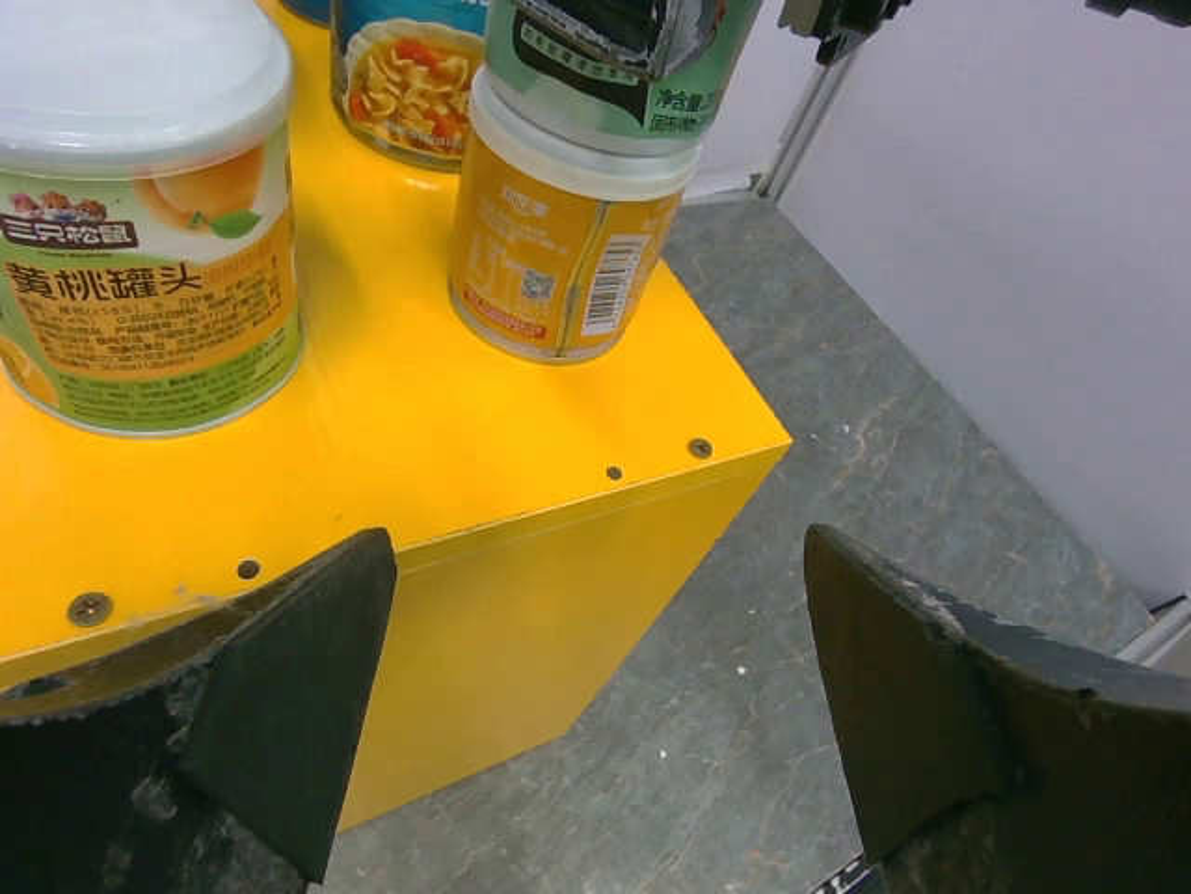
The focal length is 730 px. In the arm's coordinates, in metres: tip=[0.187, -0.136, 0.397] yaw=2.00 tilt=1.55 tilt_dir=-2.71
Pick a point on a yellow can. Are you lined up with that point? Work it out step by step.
Yellow can: pixel (561, 218)
Going straight down, the gripper lands at: (436, 860)
Gap right in the image: about -0.012 m (as if seen from straight overhead; perspective puts the point's pixel right of the landing spot)
Gap up in the image: about 0.094 m
Image right, in the arm's axes = (cos(yaw), sin(yaw)) = (cos(2.00), sin(2.00)) = (-0.416, 0.909)
Image up, in the arm's axes = (-sin(yaw), cos(yaw)) = (-0.909, -0.416)
Move = gap right * image right + gap up * image up = -0.012 * (-0.416, 0.909) + 0.094 * (-0.909, -0.416) = (-0.080, -0.050) m
Goal = tip + move = (0.187, -0.136) + (-0.080, -0.050) = (0.107, -0.186) m
Distance to move = sqrt((-0.080)^2 + (-0.050)^2) = 0.094 m
Lined up (within 0.02 m)? 0.094 >= 0.02, so no
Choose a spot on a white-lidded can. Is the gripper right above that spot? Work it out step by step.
White-lidded can: pixel (151, 321)
Going straight down, the gripper lands at: (436, 860)
Gap right in the image: about -0.099 m
Gap up in the image: about 0.042 m
Image right, in the arm's axes = (cos(yaw), sin(yaw)) = (cos(2.00), sin(2.00)) = (-0.416, 0.909)
Image up, in the arm's axes = (-sin(yaw), cos(yaw)) = (-0.909, -0.416)
Move = gap right * image right + gap up * image up = -0.099 * (-0.416, 0.909) + 0.042 * (-0.909, -0.416) = (0.003, -0.107) m
Goal = tip + move = (0.187, -0.136) + (0.003, -0.107) = (0.190, -0.243) m
Distance to move = sqrt(0.003^2 + (-0.107)^2) = 0.107 m
Lined up (within 0.02 m)? 0.107 >= 0.02, so no
